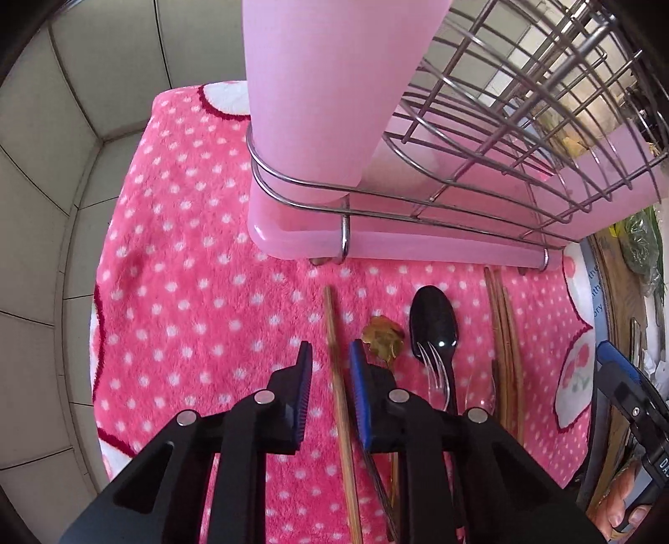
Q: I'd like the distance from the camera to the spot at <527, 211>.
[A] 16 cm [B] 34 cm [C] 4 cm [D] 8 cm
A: A
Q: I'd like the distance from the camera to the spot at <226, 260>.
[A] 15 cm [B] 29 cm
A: A
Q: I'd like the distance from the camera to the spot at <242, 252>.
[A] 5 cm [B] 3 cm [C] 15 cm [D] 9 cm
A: C
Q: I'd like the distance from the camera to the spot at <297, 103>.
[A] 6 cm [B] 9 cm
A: A
